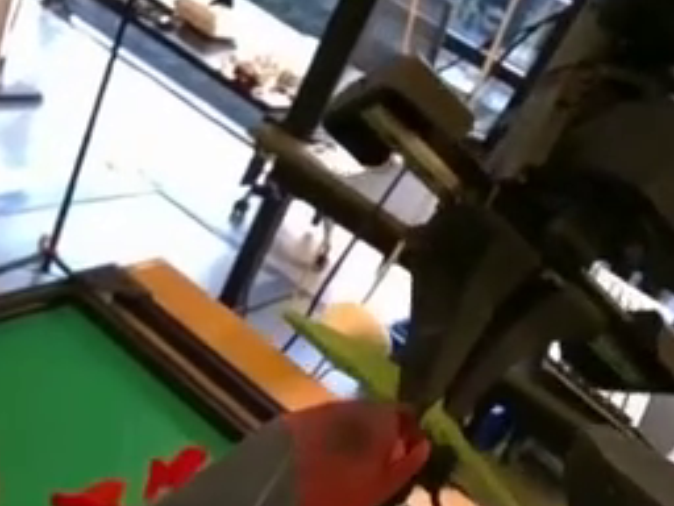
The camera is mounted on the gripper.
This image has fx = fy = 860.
Please tell me the depth of the spot at (435, 333) as seen from the camera. (in centimetres) Leave out the unit. Answer: 30.5
Estimate the camera's range to the spot at (272, 130). (in centimetres) Leave out the unit. Answer: 116.8
please estimate depth for the spot at (398, 96)
(in centimetres) Leave out the unit. Answer: 29.3
the depth at the spot at (106, 393) in centimetres? Leave out the unit. Answer: 77.4
